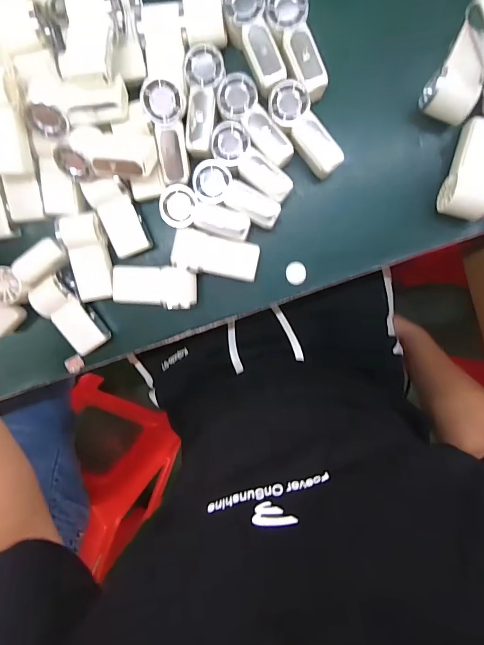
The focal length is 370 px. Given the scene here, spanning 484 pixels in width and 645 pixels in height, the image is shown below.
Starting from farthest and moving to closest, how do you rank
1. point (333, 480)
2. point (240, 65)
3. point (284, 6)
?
point (240, 65)
point (284, 6)
point (333, 480)

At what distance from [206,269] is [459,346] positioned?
0.943 meters

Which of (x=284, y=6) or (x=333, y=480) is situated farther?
(x=284, y=6)

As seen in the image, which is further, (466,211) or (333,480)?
(466,211)

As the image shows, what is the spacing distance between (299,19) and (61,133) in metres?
0.251

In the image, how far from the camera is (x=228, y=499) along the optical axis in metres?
0.297

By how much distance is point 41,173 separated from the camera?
397 millimetres

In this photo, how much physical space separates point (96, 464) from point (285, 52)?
1.026 m

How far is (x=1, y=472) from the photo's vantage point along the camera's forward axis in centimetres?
36.2

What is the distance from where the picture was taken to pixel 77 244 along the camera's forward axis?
0.402m

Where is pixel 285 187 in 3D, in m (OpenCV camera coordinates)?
(0.044, -0.137, 0.377)

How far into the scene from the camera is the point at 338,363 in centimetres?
50.2

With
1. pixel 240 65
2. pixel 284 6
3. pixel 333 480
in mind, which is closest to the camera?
pixel 333 480

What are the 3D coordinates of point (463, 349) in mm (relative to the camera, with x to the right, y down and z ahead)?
(628, 76, 1052)

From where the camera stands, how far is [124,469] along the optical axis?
907 mm

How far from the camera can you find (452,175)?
376 millimetres

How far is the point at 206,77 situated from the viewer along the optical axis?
360 millimetres

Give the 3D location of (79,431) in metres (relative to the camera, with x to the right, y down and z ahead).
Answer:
(-0.442, 0.296, 1.008)

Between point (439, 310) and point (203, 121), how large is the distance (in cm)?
96.9

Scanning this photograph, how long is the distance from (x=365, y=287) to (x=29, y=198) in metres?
0.441

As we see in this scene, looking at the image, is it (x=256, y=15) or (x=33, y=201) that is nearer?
(x=256, y=15)

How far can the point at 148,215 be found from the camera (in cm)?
42.0

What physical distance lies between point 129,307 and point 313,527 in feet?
1.033
